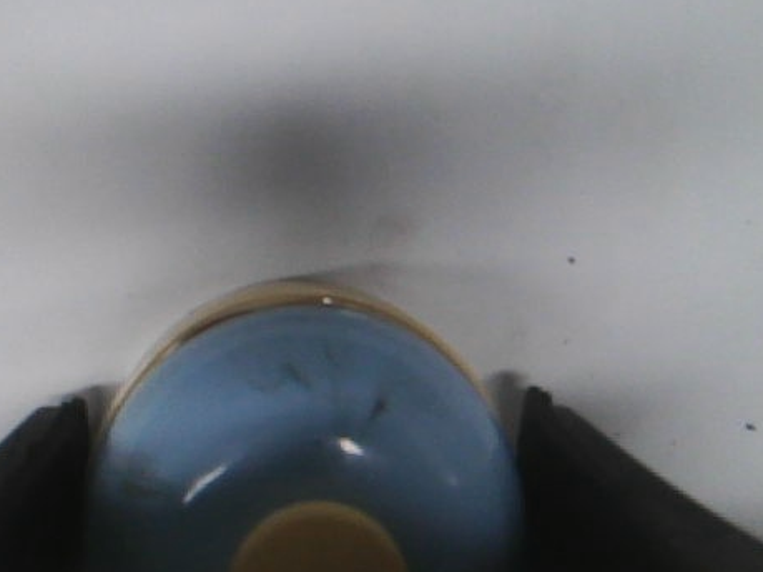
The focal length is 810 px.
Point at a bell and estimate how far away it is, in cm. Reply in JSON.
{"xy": [305, 521], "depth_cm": 8.6}
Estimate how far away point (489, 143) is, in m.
0.13
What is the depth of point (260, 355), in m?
0.09
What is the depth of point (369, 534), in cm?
8.6
